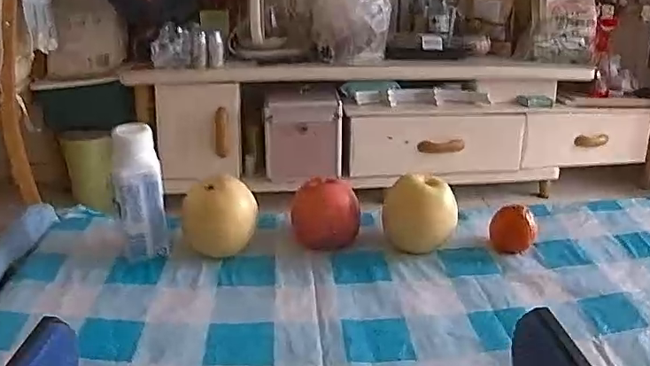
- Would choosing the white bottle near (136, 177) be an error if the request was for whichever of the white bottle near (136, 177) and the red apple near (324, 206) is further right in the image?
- Yes
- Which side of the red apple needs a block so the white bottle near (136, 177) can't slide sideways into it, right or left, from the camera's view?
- Left
